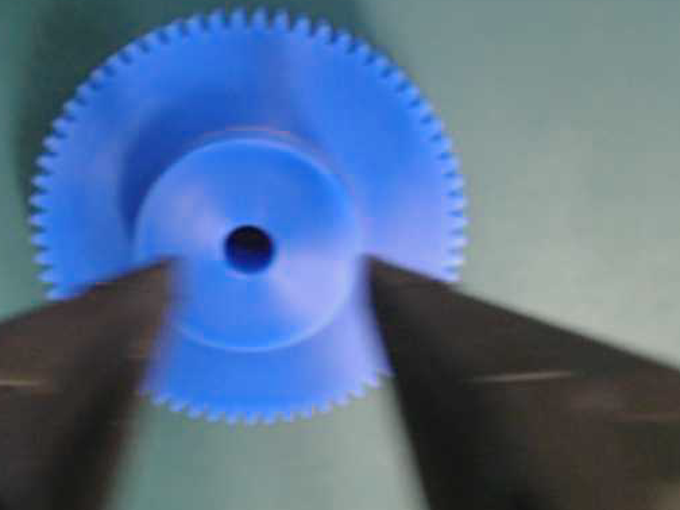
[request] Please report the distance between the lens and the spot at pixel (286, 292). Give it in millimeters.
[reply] It's about 198 mm away.
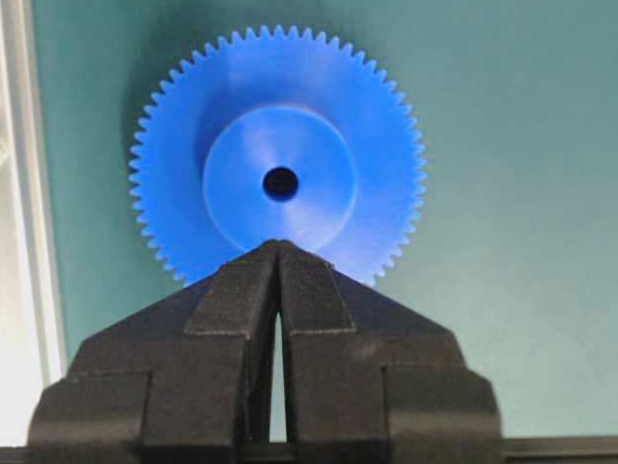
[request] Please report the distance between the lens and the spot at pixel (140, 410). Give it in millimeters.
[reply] It's about 85 mm away.
